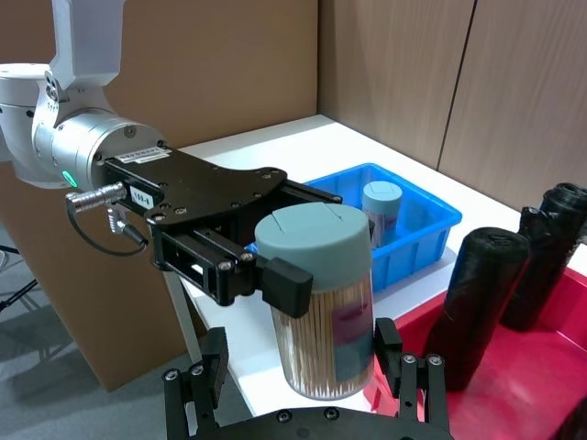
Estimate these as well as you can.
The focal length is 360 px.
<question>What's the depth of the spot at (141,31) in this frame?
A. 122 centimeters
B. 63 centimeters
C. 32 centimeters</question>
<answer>B.</answer>
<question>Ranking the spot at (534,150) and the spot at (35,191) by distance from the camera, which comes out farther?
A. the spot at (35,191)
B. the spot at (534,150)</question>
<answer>A.</answer>
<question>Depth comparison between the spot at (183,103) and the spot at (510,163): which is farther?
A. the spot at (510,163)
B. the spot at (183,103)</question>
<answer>B.</answer>
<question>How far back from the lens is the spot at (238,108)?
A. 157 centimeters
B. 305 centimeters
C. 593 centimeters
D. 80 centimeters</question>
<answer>D.</answer>
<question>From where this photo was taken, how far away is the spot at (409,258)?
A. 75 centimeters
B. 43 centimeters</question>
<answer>B.</answer>
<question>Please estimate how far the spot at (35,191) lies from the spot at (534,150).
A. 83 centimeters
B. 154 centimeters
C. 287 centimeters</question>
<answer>A.</answer>
